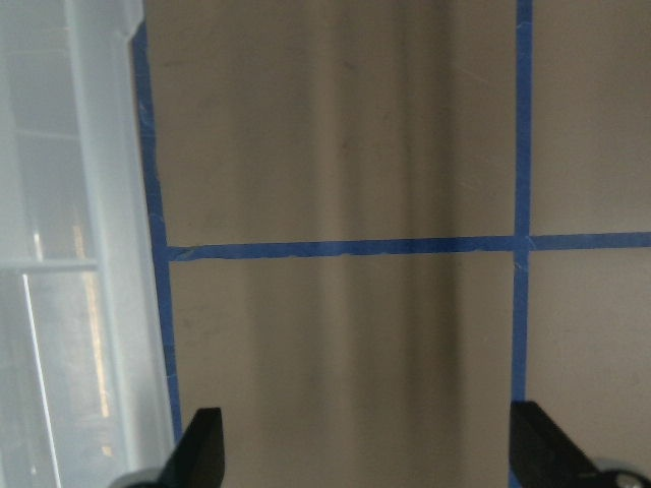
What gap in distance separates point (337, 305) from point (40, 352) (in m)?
0.204

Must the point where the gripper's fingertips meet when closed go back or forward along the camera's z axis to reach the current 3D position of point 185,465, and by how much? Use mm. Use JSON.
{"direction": "back", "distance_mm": 47}

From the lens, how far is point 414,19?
0.290 meters

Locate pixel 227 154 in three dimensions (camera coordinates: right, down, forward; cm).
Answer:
(-6.4, -5.8, 30.2)

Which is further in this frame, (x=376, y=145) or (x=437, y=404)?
(x=437, y=404)

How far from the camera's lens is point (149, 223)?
308 millimetres

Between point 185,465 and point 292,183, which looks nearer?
point 185,465

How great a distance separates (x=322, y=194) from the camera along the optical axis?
306mm

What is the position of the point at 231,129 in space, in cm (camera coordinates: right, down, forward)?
(-6.1, -7.3, 30.0)

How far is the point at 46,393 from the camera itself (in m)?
0.324

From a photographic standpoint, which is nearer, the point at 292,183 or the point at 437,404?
the point at 292,183

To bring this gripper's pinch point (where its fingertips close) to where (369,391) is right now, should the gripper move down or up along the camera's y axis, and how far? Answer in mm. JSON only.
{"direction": "down", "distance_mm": 44}

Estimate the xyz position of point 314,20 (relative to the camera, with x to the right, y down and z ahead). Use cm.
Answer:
(-0.8, -13.7, 29.0)

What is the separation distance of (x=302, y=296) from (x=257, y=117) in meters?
0.119

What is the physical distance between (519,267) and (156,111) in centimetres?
25.5

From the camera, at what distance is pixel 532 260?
31.2 centimetres

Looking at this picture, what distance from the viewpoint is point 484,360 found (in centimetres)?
32.2

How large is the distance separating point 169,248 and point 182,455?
0.695 feet

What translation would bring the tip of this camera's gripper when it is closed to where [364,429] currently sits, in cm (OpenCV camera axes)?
(1.4, 7.2, 17.0)

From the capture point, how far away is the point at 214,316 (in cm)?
31.8

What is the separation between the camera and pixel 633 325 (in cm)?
31.8

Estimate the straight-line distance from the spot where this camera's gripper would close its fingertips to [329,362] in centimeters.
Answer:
16.4

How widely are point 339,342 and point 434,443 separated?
100mm

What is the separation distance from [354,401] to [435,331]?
7.4cm

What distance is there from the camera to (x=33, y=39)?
11.43 inches
